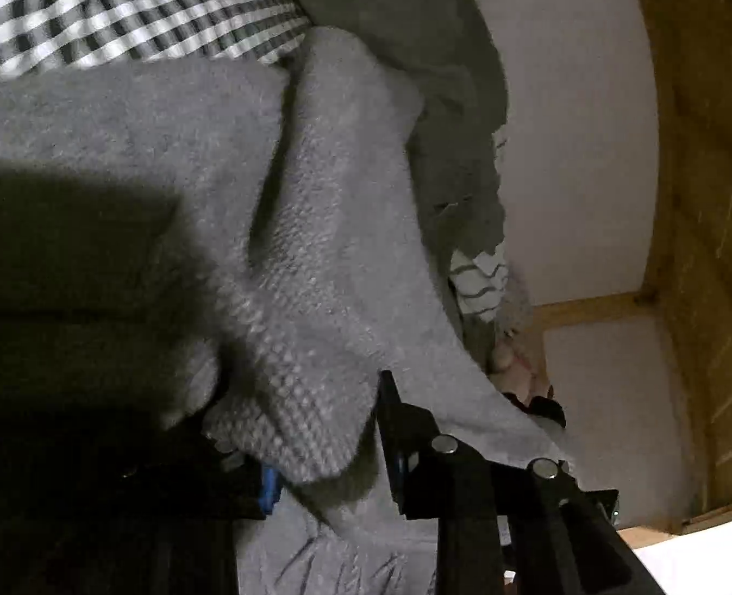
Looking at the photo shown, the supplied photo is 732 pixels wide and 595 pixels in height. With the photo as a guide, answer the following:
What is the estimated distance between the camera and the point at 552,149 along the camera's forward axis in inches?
36.59

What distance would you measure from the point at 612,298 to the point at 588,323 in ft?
0.572

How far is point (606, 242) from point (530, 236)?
1.161ft

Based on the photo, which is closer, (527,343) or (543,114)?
(543,114)

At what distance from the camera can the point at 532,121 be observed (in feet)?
2.899

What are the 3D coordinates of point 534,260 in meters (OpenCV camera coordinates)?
(0.713, -0.156, 1.276)

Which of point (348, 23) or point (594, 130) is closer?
point (348, 23)

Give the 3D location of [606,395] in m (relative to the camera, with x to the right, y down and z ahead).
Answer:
(1.040, 0.405, 1.111)

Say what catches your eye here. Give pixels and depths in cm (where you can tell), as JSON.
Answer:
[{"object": "white wall", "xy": [558, 133], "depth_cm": 88.3}, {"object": "large grey knit sweater", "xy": [332, 247]}]

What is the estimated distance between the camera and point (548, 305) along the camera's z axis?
56.36 inches

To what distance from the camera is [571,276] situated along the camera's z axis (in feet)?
4.164

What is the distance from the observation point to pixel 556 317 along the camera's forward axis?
4.694 feet

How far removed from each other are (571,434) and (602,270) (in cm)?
70.5

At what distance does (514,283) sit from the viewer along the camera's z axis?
1323 millimetres

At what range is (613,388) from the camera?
1104mm

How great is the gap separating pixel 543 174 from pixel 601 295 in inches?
27.41

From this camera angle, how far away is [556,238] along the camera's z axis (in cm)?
117.4
